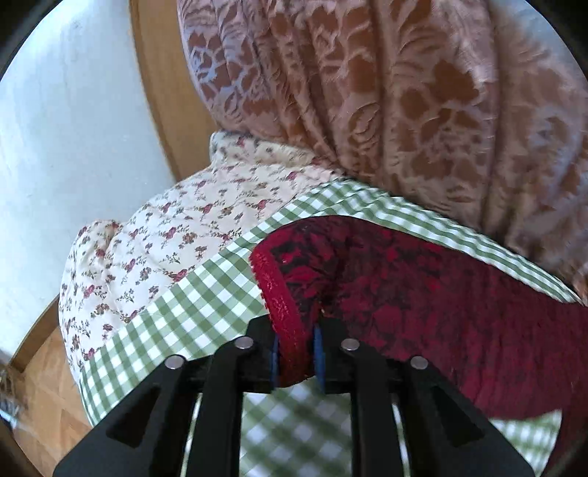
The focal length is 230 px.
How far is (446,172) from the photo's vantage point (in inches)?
10.37

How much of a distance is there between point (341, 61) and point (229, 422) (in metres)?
0.377

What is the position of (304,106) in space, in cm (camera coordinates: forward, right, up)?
(35.6, 2.1, 25.4)

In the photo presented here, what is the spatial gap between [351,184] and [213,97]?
1.224ft

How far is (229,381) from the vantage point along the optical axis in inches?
2.18

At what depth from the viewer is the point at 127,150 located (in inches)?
39.02

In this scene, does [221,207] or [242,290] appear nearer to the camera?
[242,290]

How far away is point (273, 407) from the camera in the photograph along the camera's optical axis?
16.3 centimetres

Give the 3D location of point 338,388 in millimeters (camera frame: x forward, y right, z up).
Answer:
(61, 14, -46)

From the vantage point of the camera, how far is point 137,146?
3.396 feet

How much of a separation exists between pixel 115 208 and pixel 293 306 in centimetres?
150.7

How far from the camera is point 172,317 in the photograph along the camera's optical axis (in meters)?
0.239

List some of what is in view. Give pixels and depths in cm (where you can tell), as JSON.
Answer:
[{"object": "cream floral quilt", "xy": [165, 239], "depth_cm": 36.0}, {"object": "brown patterned curtain", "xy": [404, 110], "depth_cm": 23.3}, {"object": "checked cloth", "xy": [191, 316], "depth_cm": 24.0}, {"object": "white wall", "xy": [74, 147]}]

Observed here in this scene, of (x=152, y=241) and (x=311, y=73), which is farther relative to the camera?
(x=152, y=241)

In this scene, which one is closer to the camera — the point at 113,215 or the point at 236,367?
the point at 236,367

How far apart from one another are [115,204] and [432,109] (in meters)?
1.544

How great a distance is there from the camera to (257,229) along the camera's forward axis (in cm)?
32.9

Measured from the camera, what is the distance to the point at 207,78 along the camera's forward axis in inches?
14.66
